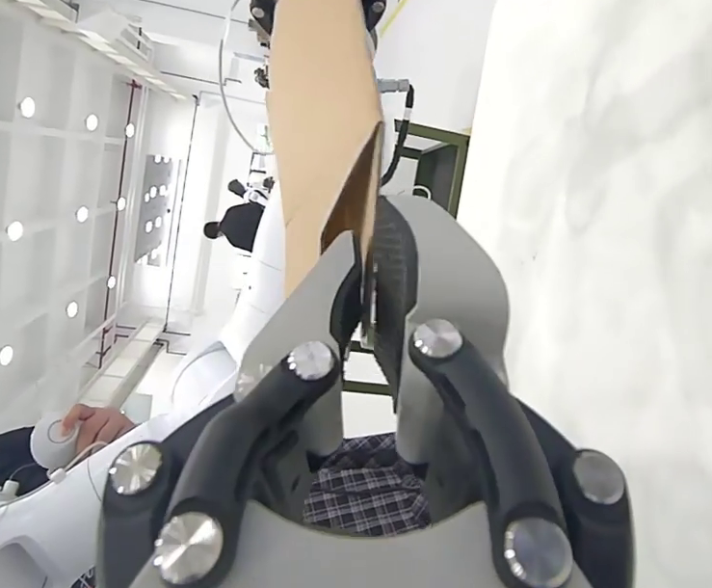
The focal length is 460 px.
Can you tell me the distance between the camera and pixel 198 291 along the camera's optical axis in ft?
22.605

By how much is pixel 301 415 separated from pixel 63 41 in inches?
267.37

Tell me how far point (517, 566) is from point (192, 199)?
7131 mm

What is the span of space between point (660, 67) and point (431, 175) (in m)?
1.001

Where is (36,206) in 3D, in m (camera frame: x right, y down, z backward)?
(-3.715, -0.997, -5.312)

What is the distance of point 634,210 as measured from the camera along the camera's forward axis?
1.134 ft

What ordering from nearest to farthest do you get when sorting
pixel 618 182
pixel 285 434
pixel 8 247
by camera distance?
1. pixel 285 434
2. pixel 618 182
3. pixel 8 247

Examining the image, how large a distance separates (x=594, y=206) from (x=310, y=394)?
389 mm

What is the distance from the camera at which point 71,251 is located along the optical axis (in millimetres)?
6034

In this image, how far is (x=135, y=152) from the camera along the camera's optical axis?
21.337 feet

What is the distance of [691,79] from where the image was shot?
0.289 metres

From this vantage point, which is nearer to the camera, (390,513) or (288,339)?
(288,339)

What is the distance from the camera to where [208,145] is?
645.3 centimetres

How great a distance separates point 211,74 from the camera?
6.218m

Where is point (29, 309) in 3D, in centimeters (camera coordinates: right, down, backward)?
(-383.5, 18.4, -552.2)

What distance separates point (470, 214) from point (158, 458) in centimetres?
63.0

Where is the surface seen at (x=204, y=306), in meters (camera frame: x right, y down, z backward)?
(-2.257, 0.167, -6.927)

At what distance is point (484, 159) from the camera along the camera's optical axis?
0.618 meters

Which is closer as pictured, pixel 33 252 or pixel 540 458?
pixel 540 458

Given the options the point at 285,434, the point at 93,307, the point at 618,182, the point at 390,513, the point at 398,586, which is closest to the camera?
the point at 398,586

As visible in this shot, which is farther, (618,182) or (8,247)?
(8,247)

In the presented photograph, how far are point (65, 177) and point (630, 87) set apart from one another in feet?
21.937

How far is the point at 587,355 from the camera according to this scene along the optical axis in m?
0.400
